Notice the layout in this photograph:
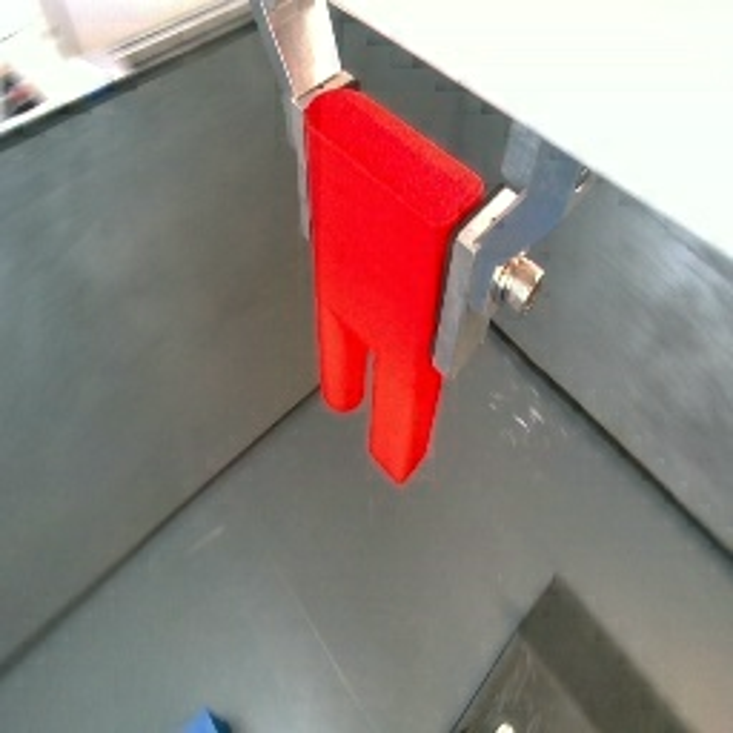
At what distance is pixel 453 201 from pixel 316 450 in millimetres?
273

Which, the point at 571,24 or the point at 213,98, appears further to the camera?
the point at 213,98

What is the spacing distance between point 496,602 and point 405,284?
24.8 cm

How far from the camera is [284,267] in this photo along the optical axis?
0.362 m

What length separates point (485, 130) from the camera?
42.1 centimetres

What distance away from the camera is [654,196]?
0.066 m

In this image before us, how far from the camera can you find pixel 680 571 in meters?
0.323

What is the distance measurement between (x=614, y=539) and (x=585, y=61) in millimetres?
337

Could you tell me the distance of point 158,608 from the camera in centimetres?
30.8

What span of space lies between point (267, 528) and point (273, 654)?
0.067 meters

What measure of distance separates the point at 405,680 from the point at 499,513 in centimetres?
11.6

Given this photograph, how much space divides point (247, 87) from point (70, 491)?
25.1cm

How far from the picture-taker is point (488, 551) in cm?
32.9

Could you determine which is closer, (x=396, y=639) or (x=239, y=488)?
(x=396, y=639)

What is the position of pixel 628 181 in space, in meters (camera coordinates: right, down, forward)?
(0.042, -0.022, 0.068)

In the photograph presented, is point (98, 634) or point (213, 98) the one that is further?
point (213, 98)

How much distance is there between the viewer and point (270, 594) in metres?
0.314

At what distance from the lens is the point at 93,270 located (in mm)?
296

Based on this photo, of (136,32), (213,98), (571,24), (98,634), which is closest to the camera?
(571,24)

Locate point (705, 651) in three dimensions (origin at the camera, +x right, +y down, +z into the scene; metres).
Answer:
(0.234, 0.142, 0.299)

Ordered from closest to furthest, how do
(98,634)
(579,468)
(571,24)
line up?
(571,24)
(98,634)
(579,468)

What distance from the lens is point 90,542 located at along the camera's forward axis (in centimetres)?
30.6

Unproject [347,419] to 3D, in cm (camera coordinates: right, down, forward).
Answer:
(-0.8, 3.2, 37.8)
